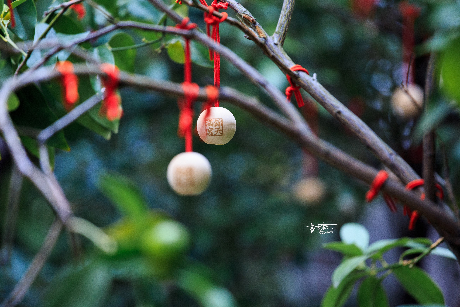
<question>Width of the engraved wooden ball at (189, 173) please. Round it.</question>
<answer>2 inches wide.</answer>
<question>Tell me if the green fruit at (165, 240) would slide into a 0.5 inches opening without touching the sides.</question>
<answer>no</answer>
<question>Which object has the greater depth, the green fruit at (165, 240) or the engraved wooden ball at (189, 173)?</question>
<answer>The engraved wooden ball, by depth.</answer>
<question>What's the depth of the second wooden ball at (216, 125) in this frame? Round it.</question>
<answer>Somewhere near 20 inches.</answer>
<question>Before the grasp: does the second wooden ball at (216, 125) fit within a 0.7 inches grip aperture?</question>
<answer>no</answer>
